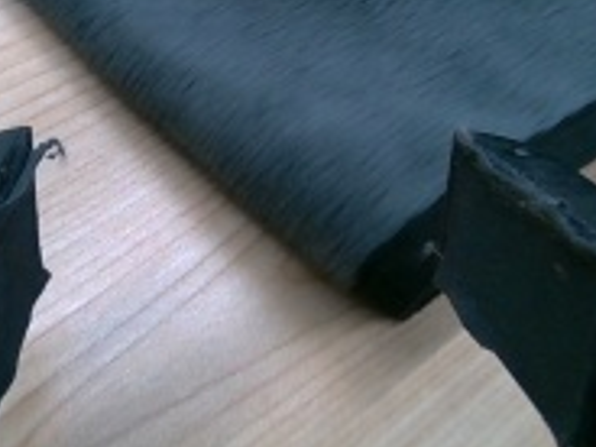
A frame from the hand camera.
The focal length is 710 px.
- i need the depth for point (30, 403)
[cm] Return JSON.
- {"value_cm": 11.4}
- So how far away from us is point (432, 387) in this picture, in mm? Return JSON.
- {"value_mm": 138}
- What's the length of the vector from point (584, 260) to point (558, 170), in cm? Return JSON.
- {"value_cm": 1.8}
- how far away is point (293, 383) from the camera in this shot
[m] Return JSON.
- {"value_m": 0.130}
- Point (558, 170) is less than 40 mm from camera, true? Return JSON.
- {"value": false}
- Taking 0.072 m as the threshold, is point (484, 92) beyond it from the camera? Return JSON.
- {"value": true}
